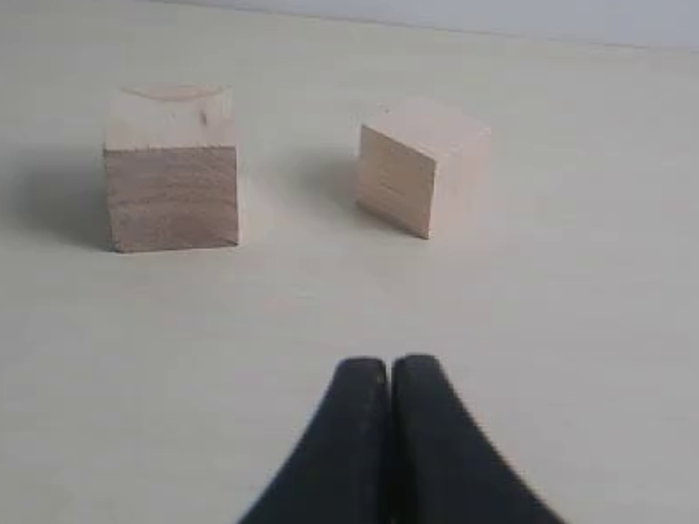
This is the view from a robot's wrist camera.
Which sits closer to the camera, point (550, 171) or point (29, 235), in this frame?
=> point (29, 235)
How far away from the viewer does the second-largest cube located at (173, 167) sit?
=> 40.6 cm
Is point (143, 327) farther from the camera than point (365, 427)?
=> yep
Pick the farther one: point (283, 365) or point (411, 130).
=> point (411, 130)
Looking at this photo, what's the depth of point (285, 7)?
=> 66.5 cm
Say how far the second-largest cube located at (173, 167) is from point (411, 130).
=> 12.0 cm
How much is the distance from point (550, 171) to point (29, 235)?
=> 28.9 cm
